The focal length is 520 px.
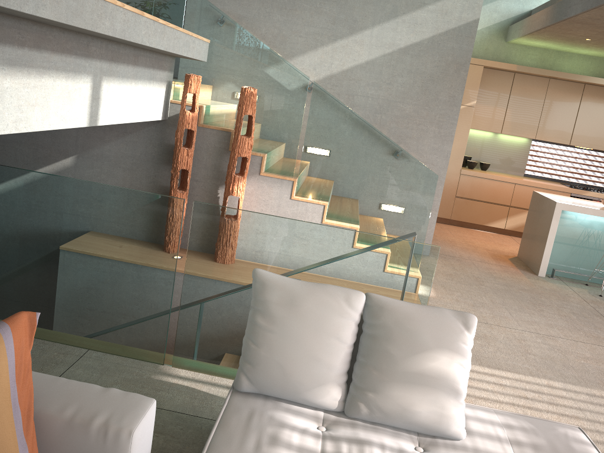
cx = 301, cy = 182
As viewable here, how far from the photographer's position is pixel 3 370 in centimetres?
147

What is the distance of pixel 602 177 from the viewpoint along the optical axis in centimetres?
859

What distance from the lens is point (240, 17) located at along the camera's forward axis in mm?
6022

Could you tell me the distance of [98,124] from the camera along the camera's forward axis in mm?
3521

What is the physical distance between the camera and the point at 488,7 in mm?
8227

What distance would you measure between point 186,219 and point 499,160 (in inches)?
224

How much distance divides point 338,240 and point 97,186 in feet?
4.41

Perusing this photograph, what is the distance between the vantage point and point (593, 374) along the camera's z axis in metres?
3.78

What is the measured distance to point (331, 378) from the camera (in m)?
2.10

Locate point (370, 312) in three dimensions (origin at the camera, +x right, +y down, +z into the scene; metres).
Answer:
(0.28, 0.54, 2.16)

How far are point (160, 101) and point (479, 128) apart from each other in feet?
17.6

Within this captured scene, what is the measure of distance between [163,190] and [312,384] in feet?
10.7

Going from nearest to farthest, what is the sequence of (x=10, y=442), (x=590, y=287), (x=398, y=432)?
(x=10, y=442), (x=398, y=432), (x=590, y=287)

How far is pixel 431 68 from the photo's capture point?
5.90m

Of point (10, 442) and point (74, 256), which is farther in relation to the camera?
point (74, 256)

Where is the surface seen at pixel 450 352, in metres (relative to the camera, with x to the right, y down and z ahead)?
(0.59, 0.68, 2.07)

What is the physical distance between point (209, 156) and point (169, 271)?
6.92ft

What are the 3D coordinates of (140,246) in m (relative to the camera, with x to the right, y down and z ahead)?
(-0.89, 0.35, 2.88)

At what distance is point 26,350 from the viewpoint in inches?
61.5

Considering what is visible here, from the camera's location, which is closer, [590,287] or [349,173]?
[349,173]

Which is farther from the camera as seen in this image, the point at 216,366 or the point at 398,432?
the point at 216,366

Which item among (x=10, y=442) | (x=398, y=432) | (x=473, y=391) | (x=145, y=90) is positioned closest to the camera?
(x=10, y=442)

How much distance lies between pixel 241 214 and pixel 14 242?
1325 mm
